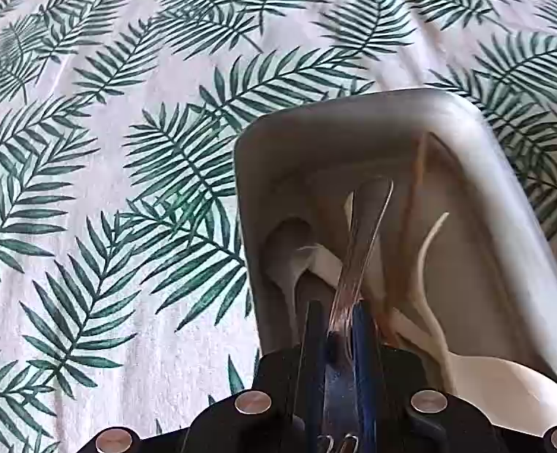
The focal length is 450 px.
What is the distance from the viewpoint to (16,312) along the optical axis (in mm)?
233

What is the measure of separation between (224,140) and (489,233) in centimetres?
16.7

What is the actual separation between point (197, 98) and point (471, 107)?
0.185 metres

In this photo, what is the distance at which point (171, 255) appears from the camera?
241 mm

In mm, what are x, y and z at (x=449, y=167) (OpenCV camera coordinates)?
(92, -31, 229)

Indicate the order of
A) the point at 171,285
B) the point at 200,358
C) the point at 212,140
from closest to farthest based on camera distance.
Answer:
the point at 200,358 → the point at 171,285 → the point at 212,140

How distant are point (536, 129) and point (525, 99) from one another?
0.027m

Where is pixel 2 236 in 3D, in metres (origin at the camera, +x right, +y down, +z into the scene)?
(-0.187, 0.009, 0.262)

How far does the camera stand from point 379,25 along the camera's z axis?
0.325m

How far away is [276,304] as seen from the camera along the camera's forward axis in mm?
204

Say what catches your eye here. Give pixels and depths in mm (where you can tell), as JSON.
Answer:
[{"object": "grey rectangular tray", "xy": [515, 210], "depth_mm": 178}, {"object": "metal fork", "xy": [358, 239]}]

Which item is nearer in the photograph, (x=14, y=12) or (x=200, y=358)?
(x=200, y=358)

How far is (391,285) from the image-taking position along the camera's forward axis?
206 mm

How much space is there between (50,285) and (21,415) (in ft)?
0.253

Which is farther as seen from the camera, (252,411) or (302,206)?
(302,206)

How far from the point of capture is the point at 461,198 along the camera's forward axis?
0.227 meters

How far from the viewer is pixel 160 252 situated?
9.55 inches

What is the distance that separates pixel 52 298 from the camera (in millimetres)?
234
